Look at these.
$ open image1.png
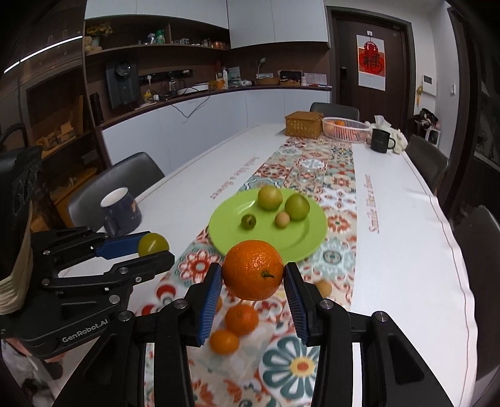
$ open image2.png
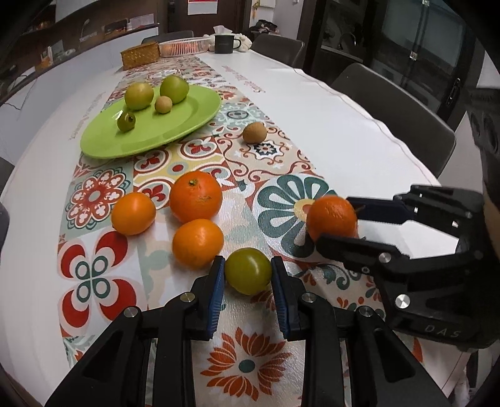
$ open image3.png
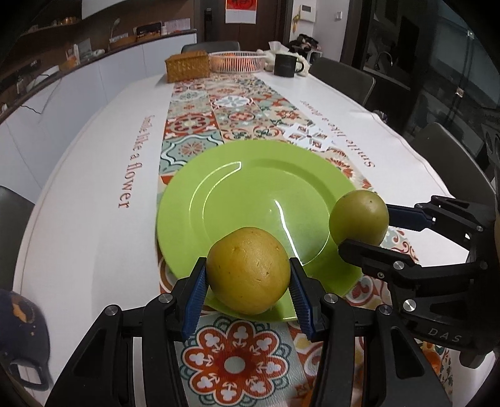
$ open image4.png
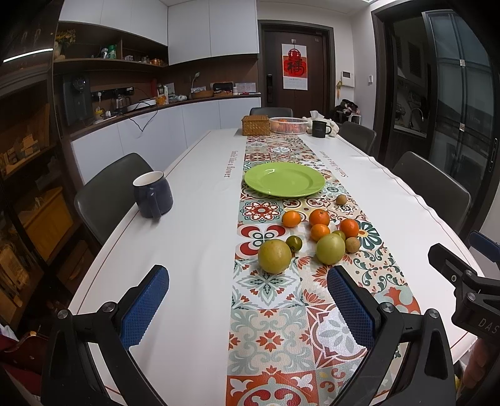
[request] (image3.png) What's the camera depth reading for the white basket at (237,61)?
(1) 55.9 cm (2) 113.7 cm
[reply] (1)
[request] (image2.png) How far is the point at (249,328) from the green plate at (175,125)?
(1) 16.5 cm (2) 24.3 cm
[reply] (2)
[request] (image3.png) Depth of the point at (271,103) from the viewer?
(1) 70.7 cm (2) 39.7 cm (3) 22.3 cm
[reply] (2)
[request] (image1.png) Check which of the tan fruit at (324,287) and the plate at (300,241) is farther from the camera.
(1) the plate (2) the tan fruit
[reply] (1)
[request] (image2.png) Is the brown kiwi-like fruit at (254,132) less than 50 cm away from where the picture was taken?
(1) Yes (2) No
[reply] (1)
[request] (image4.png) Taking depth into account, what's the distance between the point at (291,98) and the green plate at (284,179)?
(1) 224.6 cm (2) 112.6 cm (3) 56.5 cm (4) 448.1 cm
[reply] (1)
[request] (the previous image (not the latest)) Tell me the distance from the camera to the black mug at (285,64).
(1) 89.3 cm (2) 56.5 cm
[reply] (2)
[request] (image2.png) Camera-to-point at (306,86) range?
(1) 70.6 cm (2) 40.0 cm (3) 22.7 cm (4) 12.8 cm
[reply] (2)
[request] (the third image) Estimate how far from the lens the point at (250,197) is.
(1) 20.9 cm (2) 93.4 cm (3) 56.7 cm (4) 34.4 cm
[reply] (1)
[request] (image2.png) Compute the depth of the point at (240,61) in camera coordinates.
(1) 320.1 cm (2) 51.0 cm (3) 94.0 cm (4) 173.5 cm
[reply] (2)
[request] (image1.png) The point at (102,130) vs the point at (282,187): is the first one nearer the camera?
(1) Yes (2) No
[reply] (2)
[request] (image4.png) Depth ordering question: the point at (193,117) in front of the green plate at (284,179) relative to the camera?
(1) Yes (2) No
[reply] (2)
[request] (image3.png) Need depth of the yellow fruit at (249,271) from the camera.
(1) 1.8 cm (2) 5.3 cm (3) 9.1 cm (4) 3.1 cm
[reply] (3)
